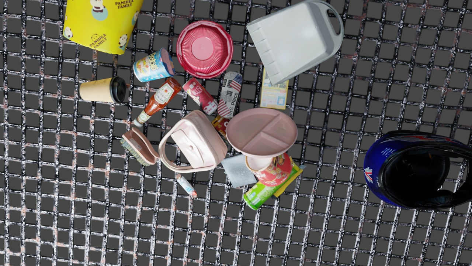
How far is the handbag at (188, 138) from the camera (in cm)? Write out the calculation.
Edges: (166, 167), (215, 129)
True size across the line of sight ≈ 21.0 cm
Apparent size = sqrt((215 - 166)^2 + (167 - 129)^2) = 62 px
Focal length ≈ 340 px
Distance = focal length * true size / apparent size = 340 * 21.0 / 62 = 115.2 cm
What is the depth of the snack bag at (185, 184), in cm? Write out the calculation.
Edges: (176, 174), (196, 197)
True size across the line of sight ≈ 11.0 cm
Apparent size = sqrt((196 - 176)^2 + (197 - 174)^2) = 30 px
Distance = focal length * true size / apparent size = 340 * 11.0 / 30 = 124.7 cm
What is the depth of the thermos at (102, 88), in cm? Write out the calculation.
Edges: (79, 87), (126, 91)
True size across the line of sight ≈ 15.8 cm
Apparent size = sqrt((126 - 79)^2 + (91 - 87)^2) = 47 px
Distance = focal length * true size / apparent size = 340 * 15.8 / 47 = 114.3 cm
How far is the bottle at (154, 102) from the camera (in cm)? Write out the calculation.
Edges: (177, 81), (135, 125)
True size across the line of sight ≈ 20.6 cm
Apparent size = sqrt((177 - 135)^2 + (125 - 81)^2) = 61 px
Distance = focal length * true size / apparent size = 340 * 20.6 / 61 = 114.8 cm
